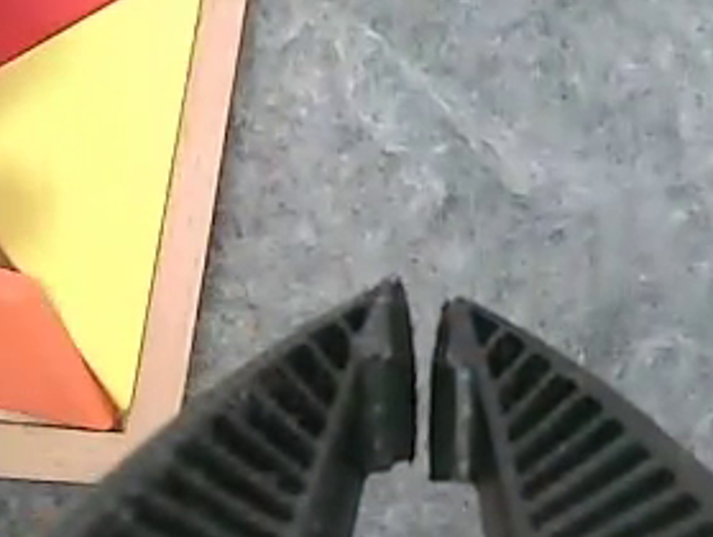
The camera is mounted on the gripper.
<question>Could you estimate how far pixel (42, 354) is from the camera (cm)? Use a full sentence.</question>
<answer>From where the picture was taken, pixel (42, 354) is about 24.3 centimeters away.</answer>
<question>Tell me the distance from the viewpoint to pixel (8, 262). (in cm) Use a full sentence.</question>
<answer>Pixel (8, 262) is at a depth of 24.7 centimeters.</answer>
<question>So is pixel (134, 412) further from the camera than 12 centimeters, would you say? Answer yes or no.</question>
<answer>yes</answer>
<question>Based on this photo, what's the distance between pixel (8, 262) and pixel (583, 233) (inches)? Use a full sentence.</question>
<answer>The direct distance between pixel (8, 262) and pixel (583, 233) works out to 5.1 inches.</answer>
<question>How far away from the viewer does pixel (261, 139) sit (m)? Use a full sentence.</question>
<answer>The distance from the camera to pixel (261, 139) is 0.263 meters.</answer>
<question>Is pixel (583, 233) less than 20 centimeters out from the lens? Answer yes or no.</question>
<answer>no</answer>
